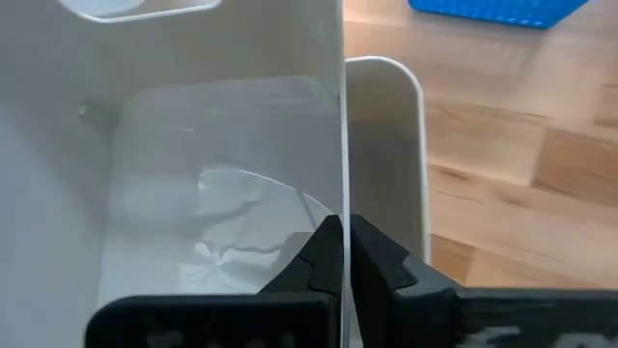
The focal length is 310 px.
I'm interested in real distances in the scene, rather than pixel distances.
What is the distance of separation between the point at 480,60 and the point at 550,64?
0.039 m

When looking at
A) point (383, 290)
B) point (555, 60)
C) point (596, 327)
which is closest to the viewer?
point (596, 327)

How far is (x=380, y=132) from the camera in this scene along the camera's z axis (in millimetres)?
211

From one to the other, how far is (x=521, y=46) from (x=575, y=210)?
103 mm

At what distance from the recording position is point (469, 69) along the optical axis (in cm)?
20.3

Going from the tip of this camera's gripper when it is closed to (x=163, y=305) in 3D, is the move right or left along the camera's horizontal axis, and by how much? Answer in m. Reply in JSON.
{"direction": "left", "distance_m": 0.027}

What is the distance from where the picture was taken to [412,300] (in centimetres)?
5.4

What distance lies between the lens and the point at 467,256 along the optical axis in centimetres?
19.2

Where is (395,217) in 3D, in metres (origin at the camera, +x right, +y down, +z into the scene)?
(0.052, 0.028, 0.203)

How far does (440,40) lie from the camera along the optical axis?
0.211 meters

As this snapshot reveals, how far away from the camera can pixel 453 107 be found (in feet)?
0.669

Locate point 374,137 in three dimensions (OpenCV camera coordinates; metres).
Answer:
(0.040, -0.024, 0.213)

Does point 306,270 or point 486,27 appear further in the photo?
point 486,27

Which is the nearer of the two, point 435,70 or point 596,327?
point 596,327

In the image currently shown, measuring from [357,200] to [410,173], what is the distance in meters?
0.039

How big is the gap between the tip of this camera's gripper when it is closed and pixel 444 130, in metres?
0.129

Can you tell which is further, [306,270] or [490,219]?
[490,219]

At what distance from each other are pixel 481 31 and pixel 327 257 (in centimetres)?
20.2

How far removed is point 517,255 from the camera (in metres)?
0.184

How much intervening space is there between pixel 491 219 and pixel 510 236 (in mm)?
13

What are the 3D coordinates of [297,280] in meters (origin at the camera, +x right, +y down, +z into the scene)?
(-0.003, 0.021, 0.062)

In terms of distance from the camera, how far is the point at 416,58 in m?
0.215

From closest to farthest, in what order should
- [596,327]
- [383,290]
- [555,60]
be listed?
[596,327]
[383,290]
[555,60]

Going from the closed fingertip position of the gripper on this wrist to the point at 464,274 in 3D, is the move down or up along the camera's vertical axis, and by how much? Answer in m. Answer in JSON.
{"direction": "down", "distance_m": 0.043}

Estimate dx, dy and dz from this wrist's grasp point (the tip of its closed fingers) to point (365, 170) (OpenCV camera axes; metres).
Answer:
(0.023, -0.021, 0.103)

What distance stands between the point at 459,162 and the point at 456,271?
0.068 m

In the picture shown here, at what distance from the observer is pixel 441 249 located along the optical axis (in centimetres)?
19.8
